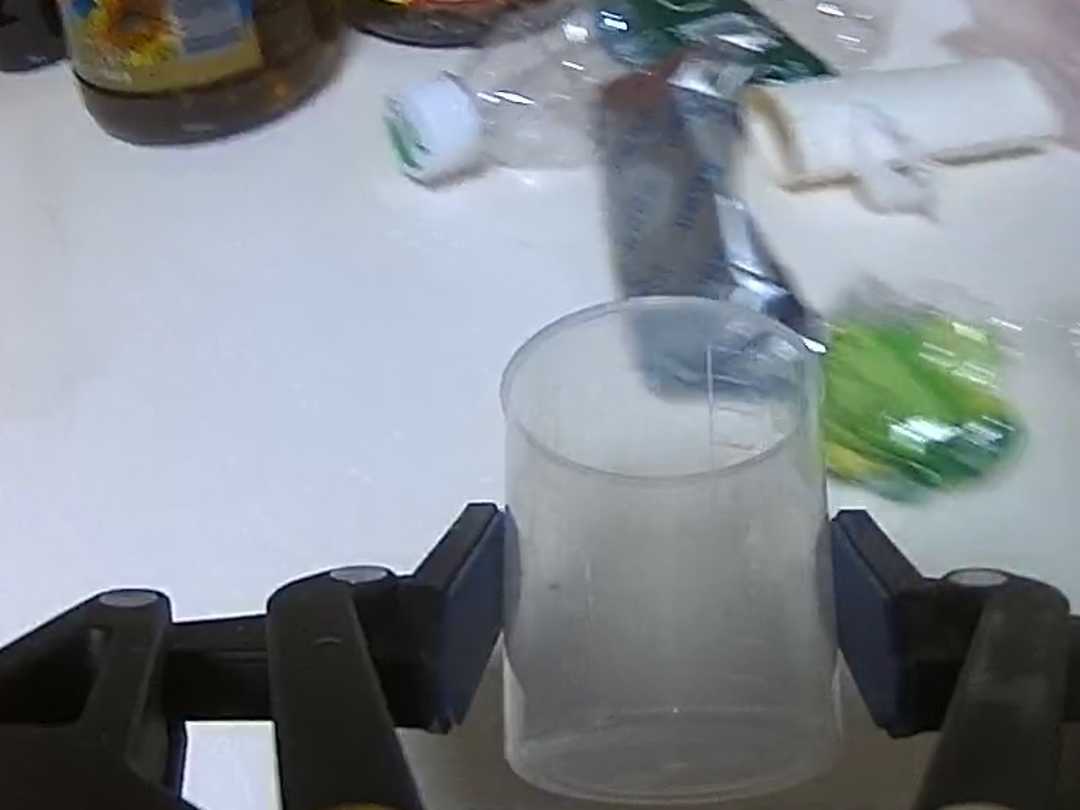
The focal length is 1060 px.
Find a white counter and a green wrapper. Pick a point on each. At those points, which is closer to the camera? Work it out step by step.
White counter: pixel (160, 312), depth ≈ 30.1 cm
Green wrapper: pixel (917, 411), depth ≈ 24.4 cm
Comparison: 24.4 < 30.1
Closer to the camera: green wrapper
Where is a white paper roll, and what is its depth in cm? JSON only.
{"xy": [910, 113], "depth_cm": 36.2}
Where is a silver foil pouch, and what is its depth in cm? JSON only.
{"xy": [684, 227], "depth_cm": 29.5}
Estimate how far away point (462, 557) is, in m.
0.126
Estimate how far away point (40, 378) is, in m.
0.276
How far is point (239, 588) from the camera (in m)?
0.230
